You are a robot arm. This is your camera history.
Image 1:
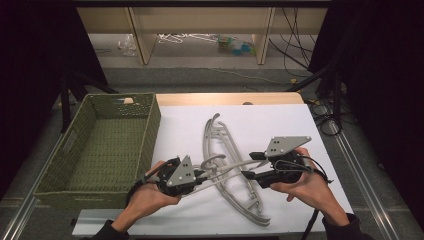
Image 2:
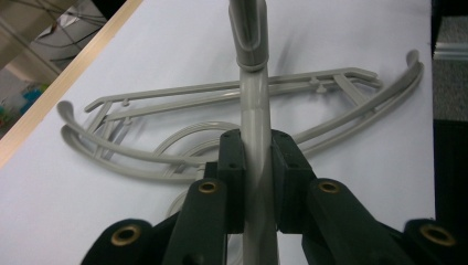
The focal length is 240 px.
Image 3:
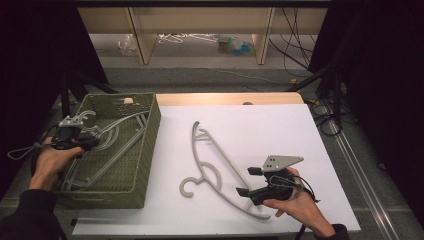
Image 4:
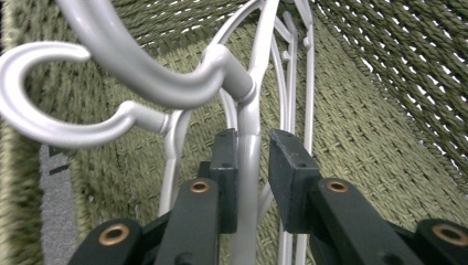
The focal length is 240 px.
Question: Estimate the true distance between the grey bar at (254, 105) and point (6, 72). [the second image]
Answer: ~2.430 meters

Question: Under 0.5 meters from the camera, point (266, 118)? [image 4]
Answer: Yes

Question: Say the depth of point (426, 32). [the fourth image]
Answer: ~0.168 meters

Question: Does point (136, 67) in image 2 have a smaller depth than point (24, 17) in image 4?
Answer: No

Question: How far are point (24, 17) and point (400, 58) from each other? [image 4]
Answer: ~0.278 meters

